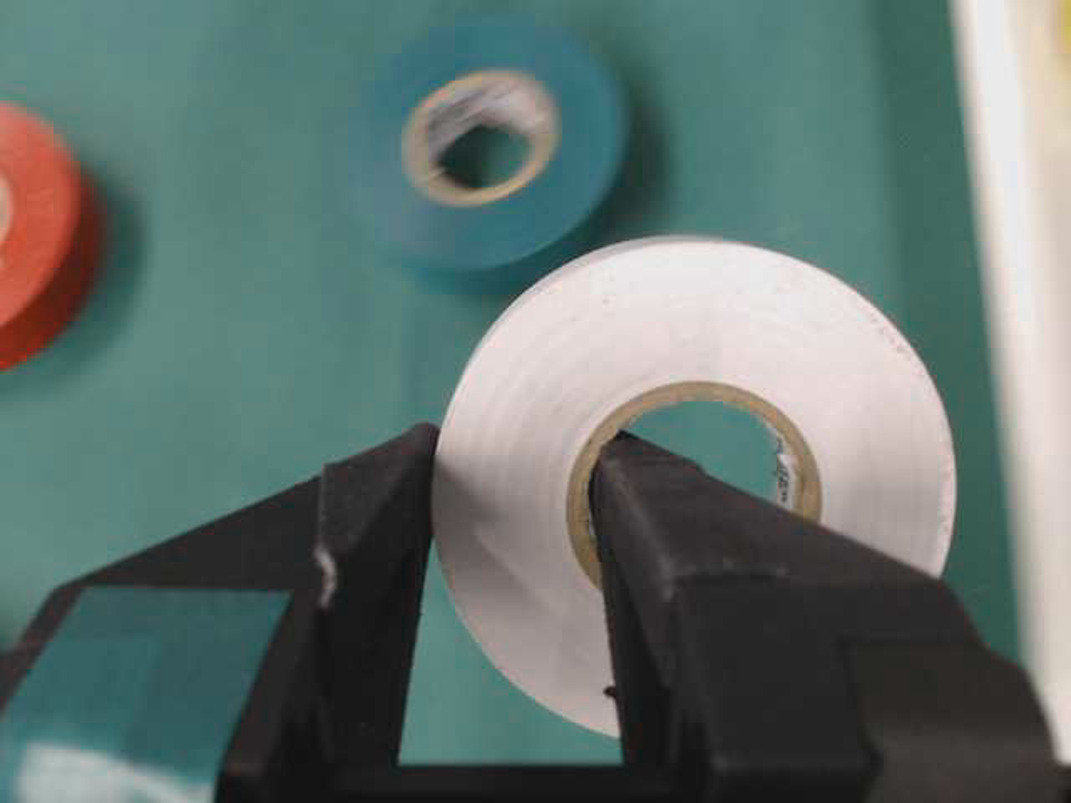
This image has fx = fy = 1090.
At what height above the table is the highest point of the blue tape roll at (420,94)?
0.019 m
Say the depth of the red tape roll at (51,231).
0.285 m
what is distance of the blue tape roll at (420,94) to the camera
0.283 m
